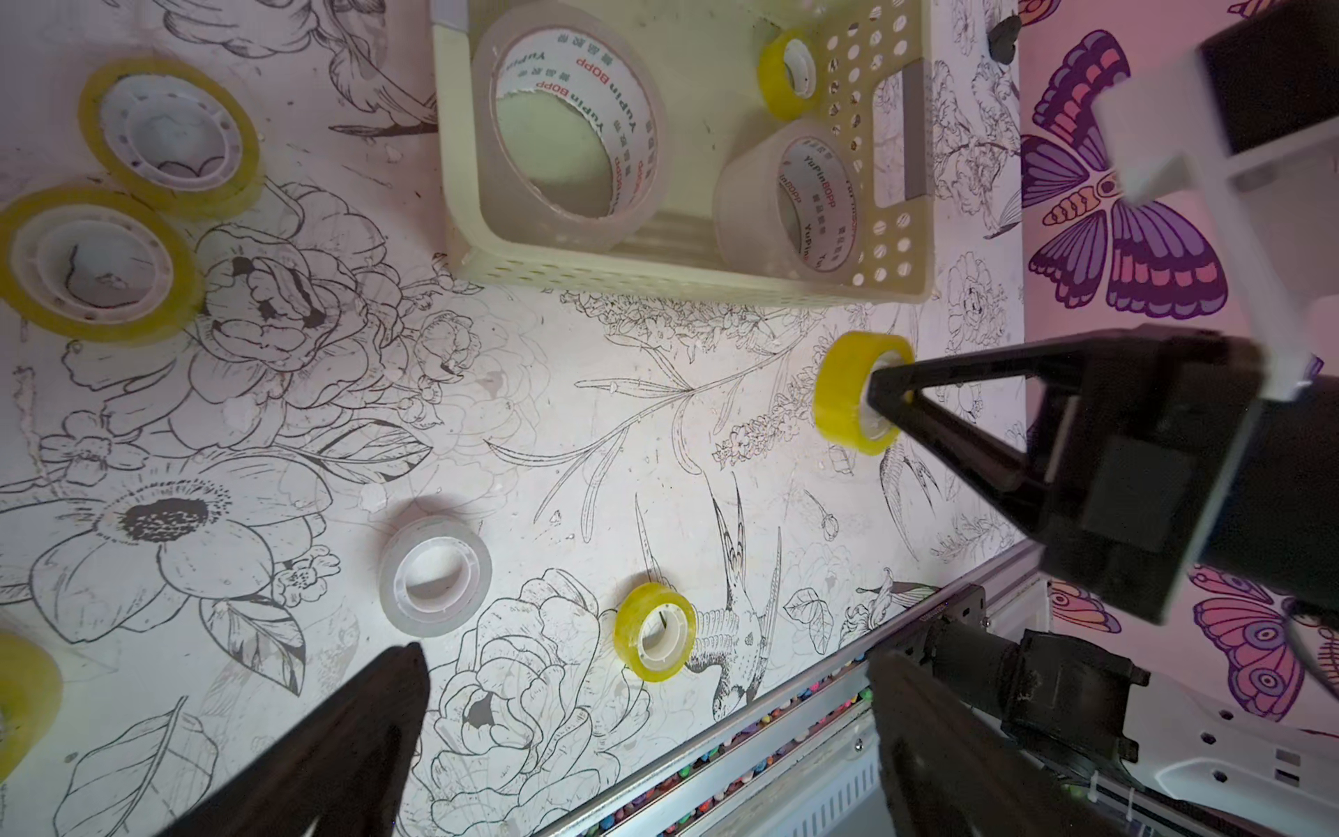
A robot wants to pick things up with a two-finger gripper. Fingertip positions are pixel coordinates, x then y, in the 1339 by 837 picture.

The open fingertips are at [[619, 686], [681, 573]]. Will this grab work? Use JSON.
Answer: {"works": true}

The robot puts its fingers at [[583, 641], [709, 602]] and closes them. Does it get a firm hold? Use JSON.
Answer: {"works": true}

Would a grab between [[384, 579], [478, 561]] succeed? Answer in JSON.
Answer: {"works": false, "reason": "too_narrow"}

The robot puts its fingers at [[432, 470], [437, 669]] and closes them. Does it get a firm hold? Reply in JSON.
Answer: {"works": true}

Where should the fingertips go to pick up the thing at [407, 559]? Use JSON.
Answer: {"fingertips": [[354, 618], [501, 529]]}

